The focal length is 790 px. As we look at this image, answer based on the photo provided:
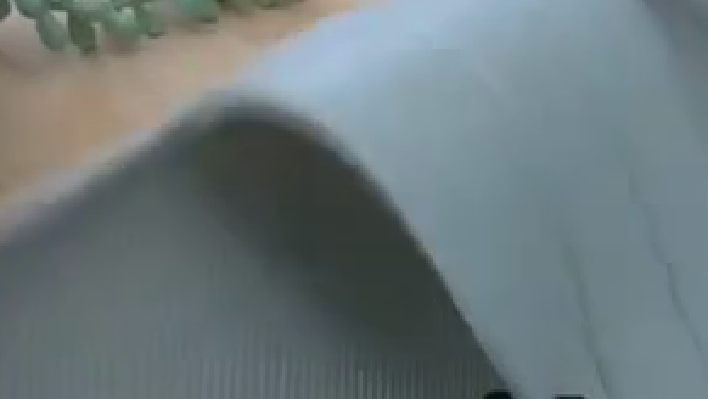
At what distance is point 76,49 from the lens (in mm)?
258

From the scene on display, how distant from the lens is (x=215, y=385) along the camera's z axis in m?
0.127

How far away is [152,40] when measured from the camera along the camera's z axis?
0.857 feet

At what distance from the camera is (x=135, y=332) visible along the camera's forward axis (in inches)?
4.93

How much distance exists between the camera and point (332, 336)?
0.126 metres

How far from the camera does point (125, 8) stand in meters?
0.262

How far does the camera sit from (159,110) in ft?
0.797

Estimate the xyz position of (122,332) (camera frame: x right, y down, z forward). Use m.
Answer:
(-0.035, 0.021, 0.125)

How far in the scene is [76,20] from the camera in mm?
253

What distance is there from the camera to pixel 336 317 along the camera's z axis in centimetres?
12.6

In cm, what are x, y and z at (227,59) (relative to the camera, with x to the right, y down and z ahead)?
(-3.7, -4.2, 25.7)
